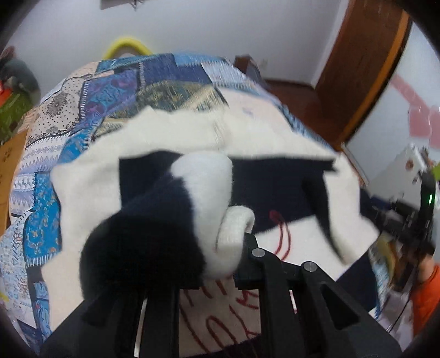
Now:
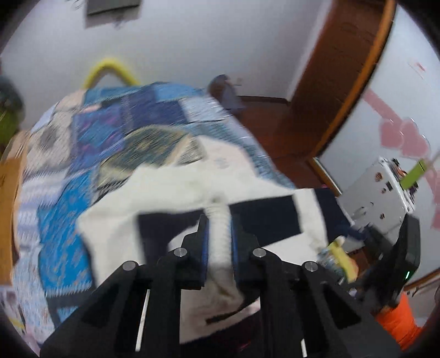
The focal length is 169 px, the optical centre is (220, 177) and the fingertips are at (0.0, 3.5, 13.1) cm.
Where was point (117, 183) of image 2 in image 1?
[114, 130]
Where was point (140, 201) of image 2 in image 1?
[136, 146]
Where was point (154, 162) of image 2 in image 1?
[163, 108]
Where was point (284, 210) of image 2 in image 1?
[318, 174]
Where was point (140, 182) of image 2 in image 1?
[141, 125]
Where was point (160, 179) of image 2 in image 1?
[167, 122]
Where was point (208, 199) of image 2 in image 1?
[222, 144]
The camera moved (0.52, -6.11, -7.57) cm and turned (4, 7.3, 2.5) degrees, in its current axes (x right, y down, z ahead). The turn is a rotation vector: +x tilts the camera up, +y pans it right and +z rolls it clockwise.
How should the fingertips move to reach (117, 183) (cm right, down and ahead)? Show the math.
Same point in image 1: (114, 130)
Lens distortion: too large to triangulate
Depth by eye ~ 27.4 cm
Right of the camera ~ -19.2 cm
Down from the camera ~ 1.1 cm
Offset = (right, down, depth) - fingertips = (-19.2, 1.1, 27.4) - (0.0, 3.5, 13.1) = (-19.2, -2.4, 14.3) cm
Between the fingers? no
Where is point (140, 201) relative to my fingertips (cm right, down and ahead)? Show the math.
Same point in image 1: (136, 146)
Lens distortion: too large to triangulate
Depth by eye ~ 24.9 cm
Right of the camera ~ -12.8 cm
Down from the camera ~ 3.8 cm
Offset = (right, down, depth) - fingertips = (-12.8, 3.8, 24.9) - (0.0, 3.5, 13.1) = (-12.8, 0.3, 11.8) cm
Between the fingers? no
